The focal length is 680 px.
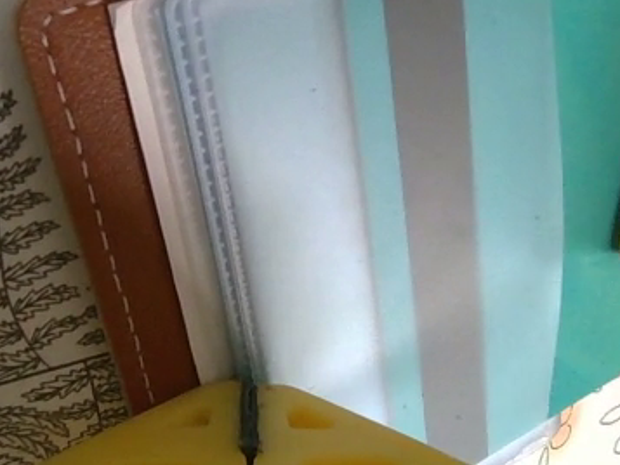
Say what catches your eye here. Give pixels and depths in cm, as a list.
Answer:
- open brown card holder [85, 188]: 7.5 cm

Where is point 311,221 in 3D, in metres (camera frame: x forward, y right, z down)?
(0.088, 0.000, -0.002)

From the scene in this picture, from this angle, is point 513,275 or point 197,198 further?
point 513,275

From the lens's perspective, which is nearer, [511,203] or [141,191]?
[141,191]

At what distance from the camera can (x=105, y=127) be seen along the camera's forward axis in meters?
0.073

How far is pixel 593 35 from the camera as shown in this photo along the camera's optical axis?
10.8 centimetres

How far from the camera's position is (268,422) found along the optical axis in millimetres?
80

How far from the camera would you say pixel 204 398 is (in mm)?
86

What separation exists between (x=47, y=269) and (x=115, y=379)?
0.061 ft

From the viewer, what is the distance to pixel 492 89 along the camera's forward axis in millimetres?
98

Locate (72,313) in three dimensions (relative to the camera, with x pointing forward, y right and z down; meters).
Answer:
(0.082, -0.029, 0.010)

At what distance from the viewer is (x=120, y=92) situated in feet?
0.239

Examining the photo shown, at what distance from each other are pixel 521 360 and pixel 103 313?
0.243 feet

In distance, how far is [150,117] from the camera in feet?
0.246

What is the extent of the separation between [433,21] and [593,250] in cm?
5.6

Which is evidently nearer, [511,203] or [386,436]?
[386,436]

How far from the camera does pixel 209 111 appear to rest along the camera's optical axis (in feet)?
0.250

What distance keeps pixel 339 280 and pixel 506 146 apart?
0.033m
